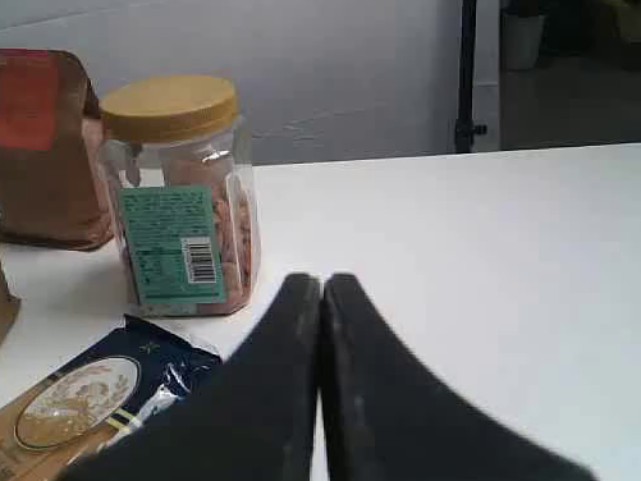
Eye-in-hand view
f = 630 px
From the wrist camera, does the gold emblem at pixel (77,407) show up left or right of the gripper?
The gold emblem at pixel (77,407)? left.

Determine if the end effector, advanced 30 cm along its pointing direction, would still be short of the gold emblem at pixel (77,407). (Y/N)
N

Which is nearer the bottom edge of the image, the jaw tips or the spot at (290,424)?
The spot at (290,424) is nearer the bottom of the image than the jaw tips.

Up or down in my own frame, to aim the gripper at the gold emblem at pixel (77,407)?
Go down.

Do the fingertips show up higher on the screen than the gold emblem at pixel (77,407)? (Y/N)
Y.

